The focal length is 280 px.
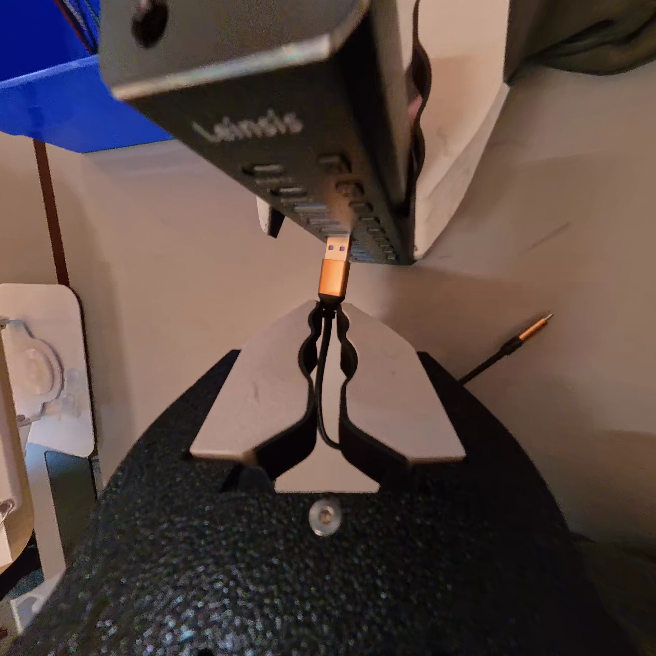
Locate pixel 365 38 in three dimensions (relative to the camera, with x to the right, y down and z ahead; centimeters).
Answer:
(0.5, -4.1, 3.9)

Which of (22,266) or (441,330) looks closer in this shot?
(441,330)

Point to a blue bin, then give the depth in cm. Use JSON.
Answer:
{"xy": [46, 99], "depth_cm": 19.4}

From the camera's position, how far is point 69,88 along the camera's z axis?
181 mm

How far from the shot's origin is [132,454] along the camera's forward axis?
63 millimetres

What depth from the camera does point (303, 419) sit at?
7.1cm

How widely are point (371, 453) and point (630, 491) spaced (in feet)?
0.817

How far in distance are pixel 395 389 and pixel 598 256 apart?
197 millimetres

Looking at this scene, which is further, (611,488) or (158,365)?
(158,365)

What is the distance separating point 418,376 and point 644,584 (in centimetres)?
27.7

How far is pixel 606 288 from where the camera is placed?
181 mm

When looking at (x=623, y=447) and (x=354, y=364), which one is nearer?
(x=354, y=364)

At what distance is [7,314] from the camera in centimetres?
37.4

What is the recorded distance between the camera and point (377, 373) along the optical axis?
3.36 inches

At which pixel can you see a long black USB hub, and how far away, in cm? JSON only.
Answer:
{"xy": [284, 142], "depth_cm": 5.9}

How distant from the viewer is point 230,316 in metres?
0.273

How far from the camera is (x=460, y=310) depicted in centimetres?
21.0

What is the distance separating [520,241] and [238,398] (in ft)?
0.696

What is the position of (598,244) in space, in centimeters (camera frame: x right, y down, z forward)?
(17.6, -5.4, 17.9)
